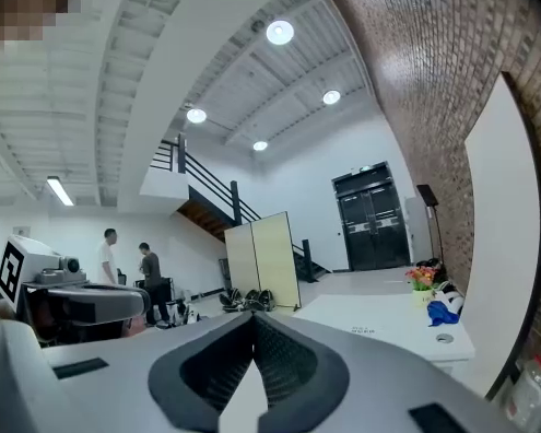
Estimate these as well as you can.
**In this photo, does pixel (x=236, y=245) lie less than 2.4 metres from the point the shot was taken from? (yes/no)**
no

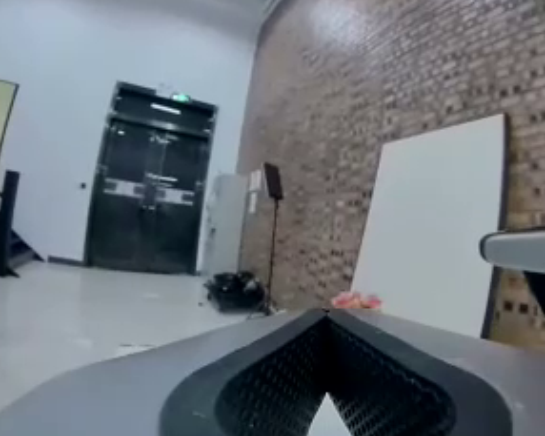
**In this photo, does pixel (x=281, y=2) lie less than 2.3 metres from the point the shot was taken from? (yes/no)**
no

